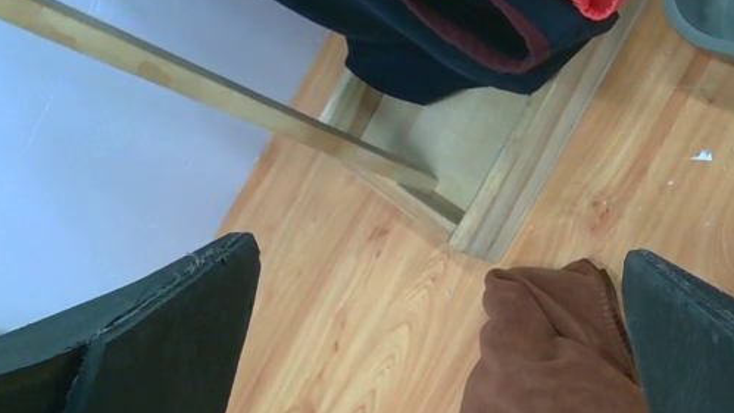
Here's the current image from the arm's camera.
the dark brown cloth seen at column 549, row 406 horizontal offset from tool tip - 6.8 cm to the right
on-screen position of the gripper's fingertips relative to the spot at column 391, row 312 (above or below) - above
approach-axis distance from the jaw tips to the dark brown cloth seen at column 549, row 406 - 6.5 cm
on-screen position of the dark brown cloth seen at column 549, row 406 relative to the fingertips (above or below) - below
